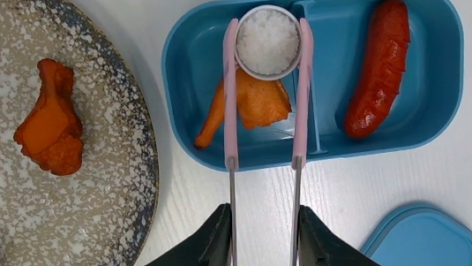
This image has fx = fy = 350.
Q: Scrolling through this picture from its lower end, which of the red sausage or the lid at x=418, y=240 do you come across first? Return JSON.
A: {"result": "the lid"}
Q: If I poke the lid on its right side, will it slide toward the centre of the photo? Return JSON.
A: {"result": "yes"}
